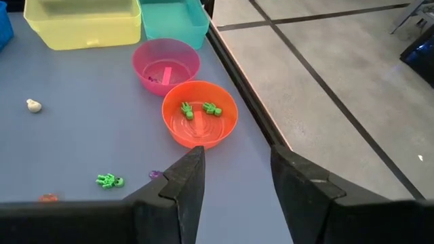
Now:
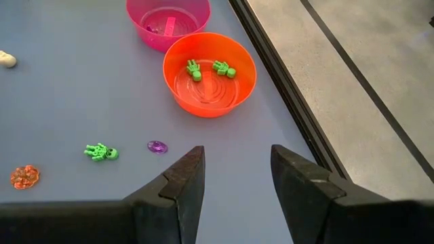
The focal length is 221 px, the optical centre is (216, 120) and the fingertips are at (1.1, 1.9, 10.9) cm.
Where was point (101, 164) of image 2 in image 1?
[110, 191]
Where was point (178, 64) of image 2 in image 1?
[173, 105]
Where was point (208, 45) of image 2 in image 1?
[198, 90]
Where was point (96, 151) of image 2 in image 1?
[106, 180]
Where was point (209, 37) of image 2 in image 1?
[200, 84]
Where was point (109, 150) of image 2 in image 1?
[117, 179]
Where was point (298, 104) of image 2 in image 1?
[273, 134]
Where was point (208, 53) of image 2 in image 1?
[199, 96]
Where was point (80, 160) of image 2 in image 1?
[92, 188]
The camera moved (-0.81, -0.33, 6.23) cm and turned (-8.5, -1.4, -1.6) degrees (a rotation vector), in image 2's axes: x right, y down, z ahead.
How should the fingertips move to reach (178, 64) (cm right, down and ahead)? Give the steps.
Same point in image 1: (173, 105)
Lens distortion: small
With the camera's turn undone = (173, 105) rotated by (8.5, 1.4, 1.6) degrees = (179, 70)
Disparity in y = 70 - 64 = 6 px, too small to triangulate
Depth by eye ≈ 30.3 cm
Right of the camera ≈ -5.3 cm
Down from the camera ≈ -7.8 cm
From the fingertips = (right, down, depth) - fingertips = (-5.3, -7.8, 30.3) - (1.1, 1.9, 10.9) = (-6.4, -9.7, 19.4) cm
Would the fingertips close on that exact spot? no
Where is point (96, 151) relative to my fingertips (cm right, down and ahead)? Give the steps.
Same point in image 1: (106, 180)
Lens distortion: small
With the camera's turn undone = (106, 180) rotated by (8.5, 1.4, 1.6) degrees = (114, 143)
Disparity in x = 114 - 96 = 18 px
Pixels from centre = 114 - 216 = -102 px
Depth = (focal length · move right - pixels from centre · move ahead) / disparity = (221 · (-0.81) - (-102) · 6.23) / 18 = (-179.01 - (-635.46)) / 18 = 456.45 / 18 = 25.4 cm
Right of the camera ≈ -14.0 cm
Down from the camera ≈ 3.6 cm
From the fingertips = (right, down, depth) - fingertips = (-14.0, 3.6, 25.4) - (1.1, 1.9, 10.9) = (-15.1, 1.7, 14.5) cm
Would the fingertips close on that exact spot? no
